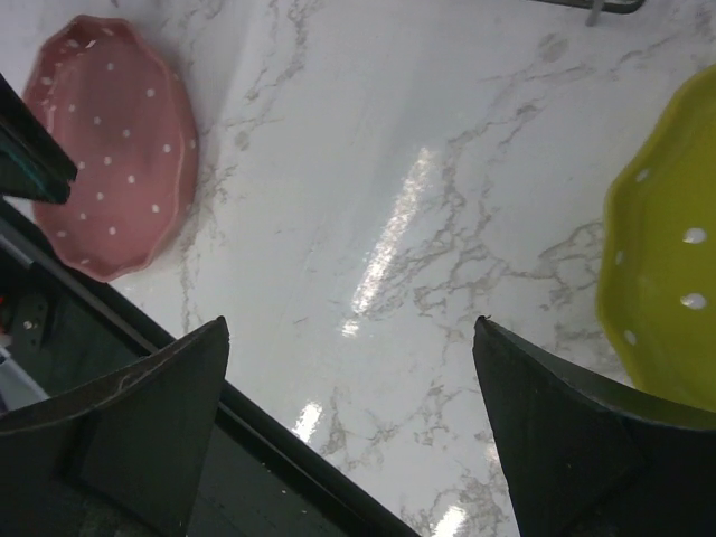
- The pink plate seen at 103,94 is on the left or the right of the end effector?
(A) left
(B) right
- A
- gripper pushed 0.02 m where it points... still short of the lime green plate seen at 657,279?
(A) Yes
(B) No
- A
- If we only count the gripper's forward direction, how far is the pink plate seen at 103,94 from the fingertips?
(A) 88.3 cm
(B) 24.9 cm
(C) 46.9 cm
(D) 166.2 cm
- B
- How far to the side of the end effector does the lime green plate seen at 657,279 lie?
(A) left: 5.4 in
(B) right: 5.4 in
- B
